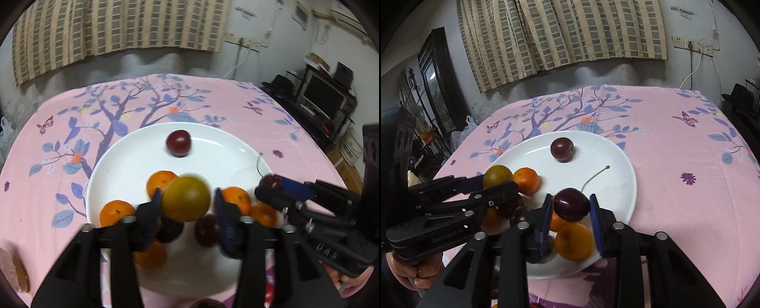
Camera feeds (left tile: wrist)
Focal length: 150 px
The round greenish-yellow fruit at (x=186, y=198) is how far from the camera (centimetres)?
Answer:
10.4 cm
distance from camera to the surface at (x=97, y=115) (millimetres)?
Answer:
280 mm
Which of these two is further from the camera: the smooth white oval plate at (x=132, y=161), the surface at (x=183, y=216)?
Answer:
The smooth white oval plate at (x=132, y=161)
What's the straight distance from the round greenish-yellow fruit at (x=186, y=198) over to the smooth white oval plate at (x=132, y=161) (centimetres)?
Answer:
13.7 cm
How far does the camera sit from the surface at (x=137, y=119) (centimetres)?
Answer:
28.5 cm
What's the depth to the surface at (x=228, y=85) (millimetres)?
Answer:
503 mm
